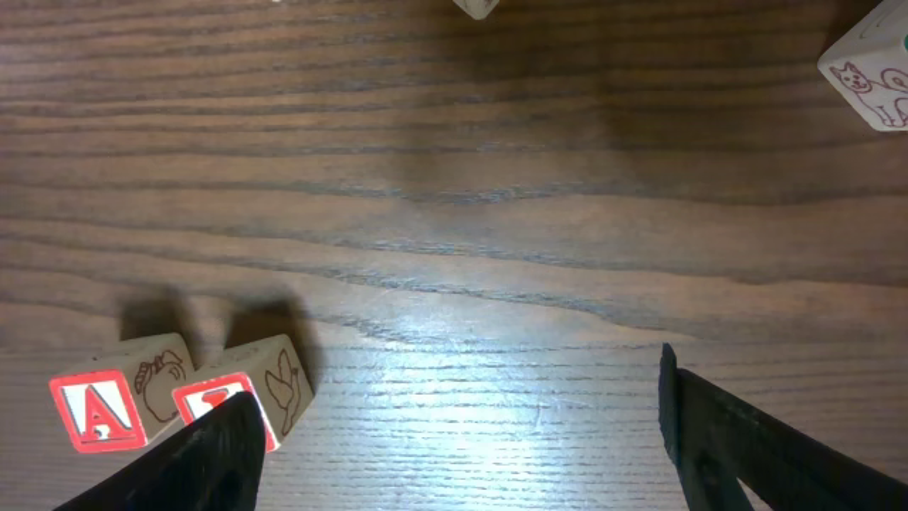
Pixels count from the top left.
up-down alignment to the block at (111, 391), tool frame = down by 1.4 in
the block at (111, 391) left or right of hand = left
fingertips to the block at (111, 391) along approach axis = 1.9 in
